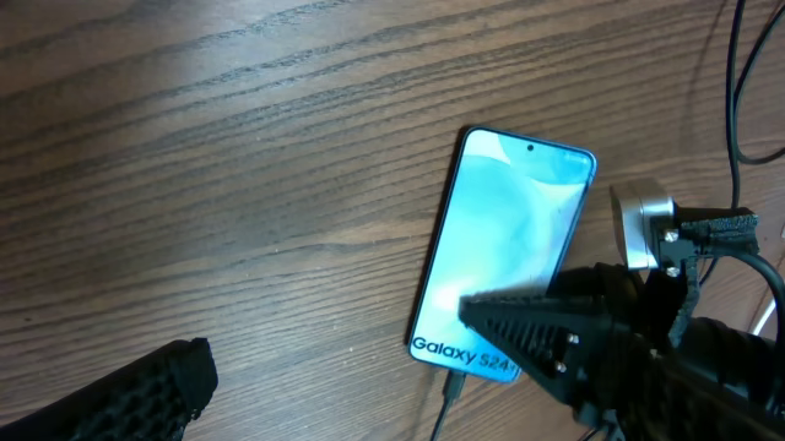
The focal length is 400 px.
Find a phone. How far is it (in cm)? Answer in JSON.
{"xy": [521, 177], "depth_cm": 23.4}
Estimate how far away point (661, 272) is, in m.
0.200
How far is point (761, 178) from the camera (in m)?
0.408
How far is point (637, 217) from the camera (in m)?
0.200
